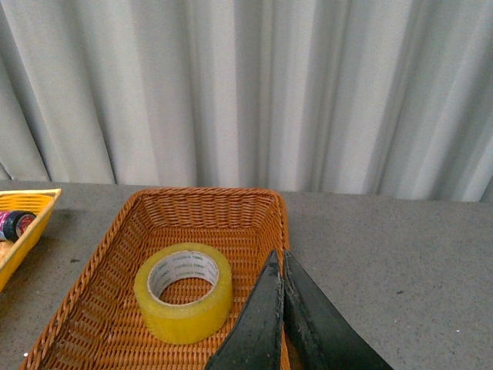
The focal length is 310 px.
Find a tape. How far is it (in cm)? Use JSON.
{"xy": [177, 324], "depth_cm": 31.5}
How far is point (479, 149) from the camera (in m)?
0.55
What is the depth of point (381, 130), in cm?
55.1
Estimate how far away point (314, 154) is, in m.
0.61
